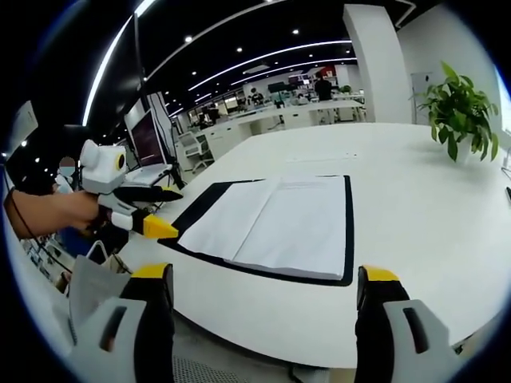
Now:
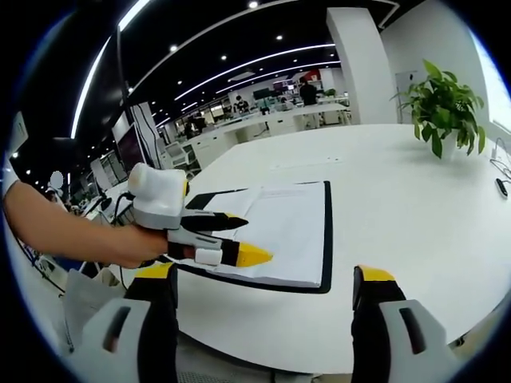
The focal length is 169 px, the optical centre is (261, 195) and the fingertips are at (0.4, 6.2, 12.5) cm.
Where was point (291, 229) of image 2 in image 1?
[312, 221]
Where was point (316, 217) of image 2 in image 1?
[337, 210]
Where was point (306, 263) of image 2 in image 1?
[328, 256]
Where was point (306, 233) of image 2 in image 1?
[328, 225]
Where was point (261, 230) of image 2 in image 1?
[281, 221]
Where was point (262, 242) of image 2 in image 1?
[282, 233]
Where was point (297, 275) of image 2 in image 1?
[319, 267]
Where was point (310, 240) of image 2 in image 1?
[332, 233]
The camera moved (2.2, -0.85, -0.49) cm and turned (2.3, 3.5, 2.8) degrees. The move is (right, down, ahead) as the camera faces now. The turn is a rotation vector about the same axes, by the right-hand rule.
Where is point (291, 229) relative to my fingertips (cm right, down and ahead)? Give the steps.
Same point in image 1: (312, 221)
Lens distortion: too large to triangulate
Depth by eye ≈ 31.7 cm
Right of the camera = (x - centre x) * depth / focal length = (291 - 261) * 31.7 / 169 = 5.6 cm
Down from the camera = (y - centre y) * depth / focal length = (229 - 195) * 31.7 / 169 = 6.4 cm
From the fingertips = (right, down, depth) - fingertips = (5.6, 6.4, 31.7) - (0.4, 6.2, 12.5) = (5.2, 0.2, 19.2) cm
Between the fingers? no
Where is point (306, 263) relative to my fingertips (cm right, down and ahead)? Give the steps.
Same point in image 1: (328, 256)
Lens distortion: too large to triangulate
Depth by eye ≈ 24.0 cm
Right of the camera ≈ 6.8 cm
Down from the camera ≈ 10.5 cm
From the fingertips = (right, down, depth) - fingertips = (6.8, 10.5, 24.0) - (0.4, 6.2, 12.5) = (6.4, 4.3, 11.5) cm
Between the fingers? no
